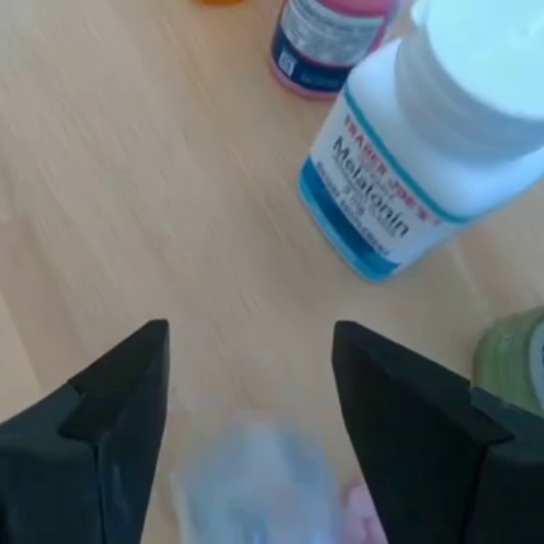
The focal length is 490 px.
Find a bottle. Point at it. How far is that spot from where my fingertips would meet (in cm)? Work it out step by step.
Where the fingertips would meet: pixel (250, 349), depth ≈ 10.9 cm
Bottle: pixel (457, 102), depth ≈ 9.7 cm
Ahead = object depth − fingertip depth = 9.7 − 10.9 = -1.2 cm
Right of the fingertips ≈ 4.0 cm
Down from the fingertips ≈ -5.1 cm
Distance = √(ahead² + right² + down²) = √((-1.2)² + 4.0² + (-5.1)²) = 6.6 cm
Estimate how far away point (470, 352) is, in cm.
15.9
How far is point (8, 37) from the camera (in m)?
0.19
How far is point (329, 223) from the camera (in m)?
0.16
